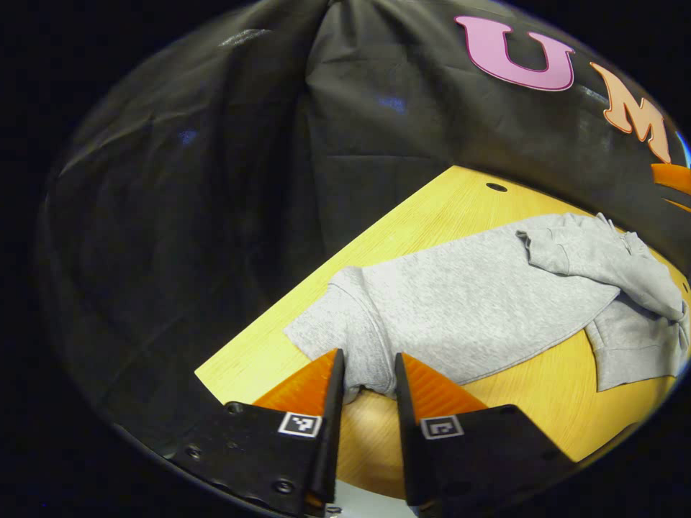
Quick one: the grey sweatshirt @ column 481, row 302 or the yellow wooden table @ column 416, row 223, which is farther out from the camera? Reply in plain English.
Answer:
The yellow wooden table lies farther out.
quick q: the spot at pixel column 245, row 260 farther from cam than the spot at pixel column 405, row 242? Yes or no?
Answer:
yes
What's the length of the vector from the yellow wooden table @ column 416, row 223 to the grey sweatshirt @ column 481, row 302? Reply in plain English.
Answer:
Somewhere around 0.155 m.
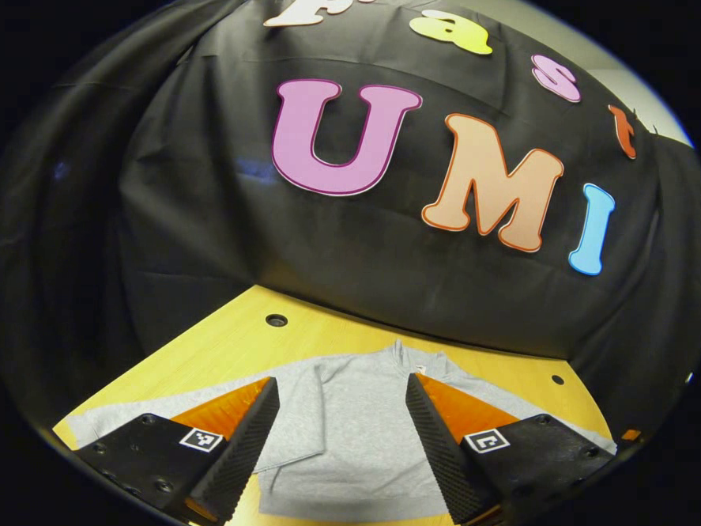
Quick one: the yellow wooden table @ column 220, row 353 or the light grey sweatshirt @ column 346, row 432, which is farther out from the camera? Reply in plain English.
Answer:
The yellow wooden table lies farther out.
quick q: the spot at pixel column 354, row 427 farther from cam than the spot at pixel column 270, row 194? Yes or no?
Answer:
no
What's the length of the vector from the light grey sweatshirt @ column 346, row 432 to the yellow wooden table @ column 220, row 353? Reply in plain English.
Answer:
Somewhere around 0.261 m.
